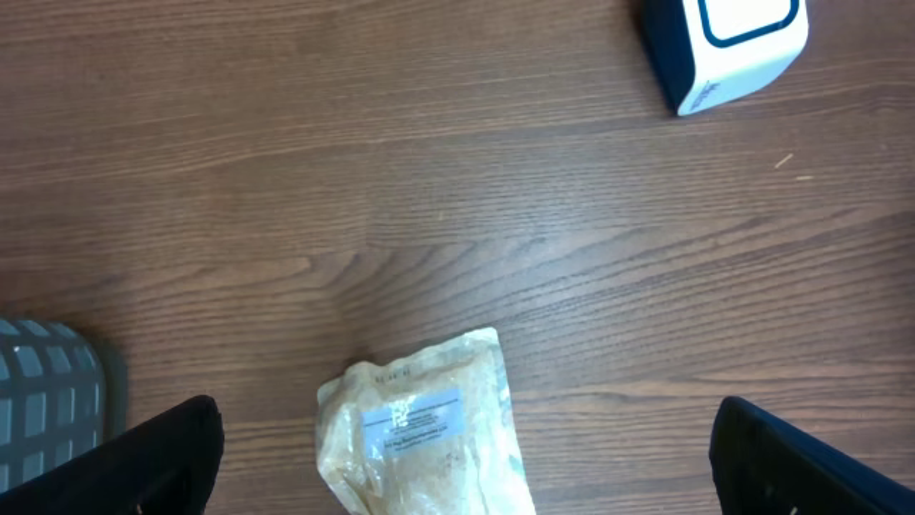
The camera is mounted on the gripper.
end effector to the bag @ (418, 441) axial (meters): 0.166
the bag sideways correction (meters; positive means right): -0.029
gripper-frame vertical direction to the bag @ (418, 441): down
